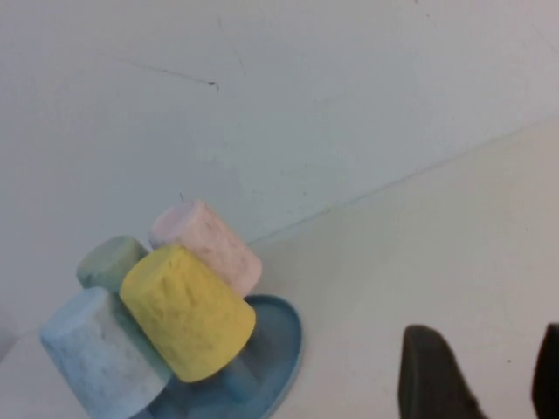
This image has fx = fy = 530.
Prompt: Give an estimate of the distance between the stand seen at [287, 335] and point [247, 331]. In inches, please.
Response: 3.0 inches

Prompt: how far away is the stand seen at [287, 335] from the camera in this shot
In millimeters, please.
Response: 470 millimeters

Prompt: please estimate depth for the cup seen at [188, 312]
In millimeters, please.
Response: 377 millimeters

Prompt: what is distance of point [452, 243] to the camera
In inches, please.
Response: 18.4 inches

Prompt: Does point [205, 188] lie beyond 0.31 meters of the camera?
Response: yep

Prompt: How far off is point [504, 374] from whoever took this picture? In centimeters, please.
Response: 34.3 centimeters

